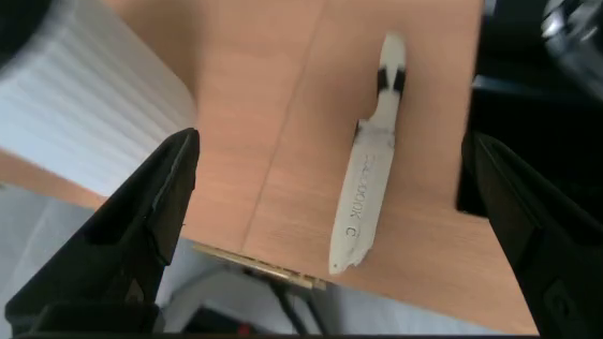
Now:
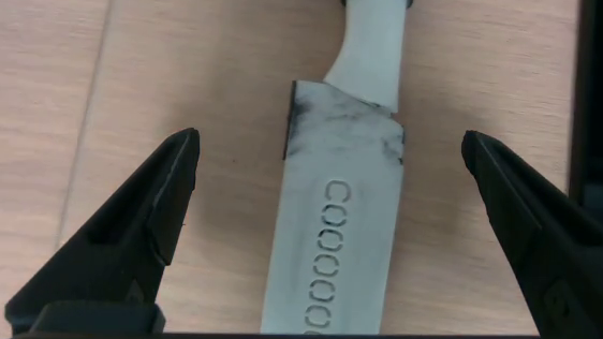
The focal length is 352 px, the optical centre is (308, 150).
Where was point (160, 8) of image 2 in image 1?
[309, 97]
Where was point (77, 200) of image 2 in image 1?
[273, 163]
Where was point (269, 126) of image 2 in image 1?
[348, 141]
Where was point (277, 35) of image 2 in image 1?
[353, 109]
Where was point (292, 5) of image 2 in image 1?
[359, 98]
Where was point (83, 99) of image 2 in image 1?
[278, 128]
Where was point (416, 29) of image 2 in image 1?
[408, 109]
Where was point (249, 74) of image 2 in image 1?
[341, 122]
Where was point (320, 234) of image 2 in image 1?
[364, 172]
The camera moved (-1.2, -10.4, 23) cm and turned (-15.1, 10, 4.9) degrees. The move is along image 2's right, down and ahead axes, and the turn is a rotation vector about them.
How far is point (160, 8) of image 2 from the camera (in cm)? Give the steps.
Same point in image 1: (309, 97)
Lens distortion: small
Without the rotation = (309, 97) rotated by (15.1, -10, -4.9) degrees = (235, -3)
Shift in x = 235 - 160 = 75 px
Pixels from centre = 235 - 308 = -73 px
Depth = (focal length * move right - pixels from centre * move ahead) / shift = (352 * (-1.2) - (-73) * 23) / 75 = (-422.4 - (-1679)) / 75 = 1256.6 / 75 = 16.8 cm
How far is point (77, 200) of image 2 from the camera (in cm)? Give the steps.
Same point in image 1: (273, 163)
Lens distortion: small
Without the rotation = (273, 163) rotated by (15.1, -10, -4.9) degrees = (204, 73)
Shift in x = 204 - 77 = 127 px
Pixels from centre = 204 - 308 = -104 px
Depth = (focal length * move right - pixels from centre * move ahead) / shift = (352 * (-1.2) - (-104) * 23) / 127 = (-422.4 - (-2392)) / 127 = 1969.6 / 127 = 15.5 cm
